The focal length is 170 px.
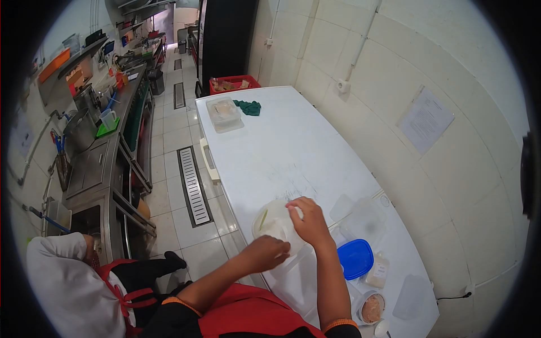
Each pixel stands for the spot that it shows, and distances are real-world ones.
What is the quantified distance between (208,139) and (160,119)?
6.932 ft

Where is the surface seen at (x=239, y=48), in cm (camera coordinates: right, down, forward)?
(-44.1, -182.6, 196.4)

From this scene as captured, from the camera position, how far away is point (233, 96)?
115.7 cm

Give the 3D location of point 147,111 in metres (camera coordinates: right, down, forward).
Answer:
(-1.852, -0.965, 1.974)

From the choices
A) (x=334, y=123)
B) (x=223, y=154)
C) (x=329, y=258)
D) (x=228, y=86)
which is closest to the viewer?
(x=329, y=258)

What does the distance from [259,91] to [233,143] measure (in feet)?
2.049

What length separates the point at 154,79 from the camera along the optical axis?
247.5 cm

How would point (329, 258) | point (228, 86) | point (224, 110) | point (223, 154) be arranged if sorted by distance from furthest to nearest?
point (228, 86), point (224, 110), point (223, 154), point (329, 258)

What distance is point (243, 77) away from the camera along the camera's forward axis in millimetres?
2226

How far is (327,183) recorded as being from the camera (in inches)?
32.84

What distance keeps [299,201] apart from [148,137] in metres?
2.255

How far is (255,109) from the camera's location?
1063 mm

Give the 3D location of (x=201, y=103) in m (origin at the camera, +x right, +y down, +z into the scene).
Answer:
(-0.451, -0.471, 0.996)

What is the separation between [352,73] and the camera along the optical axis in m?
0.886

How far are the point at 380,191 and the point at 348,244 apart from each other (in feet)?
1.576

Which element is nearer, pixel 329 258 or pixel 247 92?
pixel 329 258

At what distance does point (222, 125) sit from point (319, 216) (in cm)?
75.2

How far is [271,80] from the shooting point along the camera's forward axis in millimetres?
1703

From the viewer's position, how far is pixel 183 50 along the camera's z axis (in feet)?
15.910

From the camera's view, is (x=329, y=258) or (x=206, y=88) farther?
(x=206, y=88)

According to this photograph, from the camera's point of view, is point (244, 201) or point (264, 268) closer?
point (264, 268)

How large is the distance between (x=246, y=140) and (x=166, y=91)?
10.531ft

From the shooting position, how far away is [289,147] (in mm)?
923
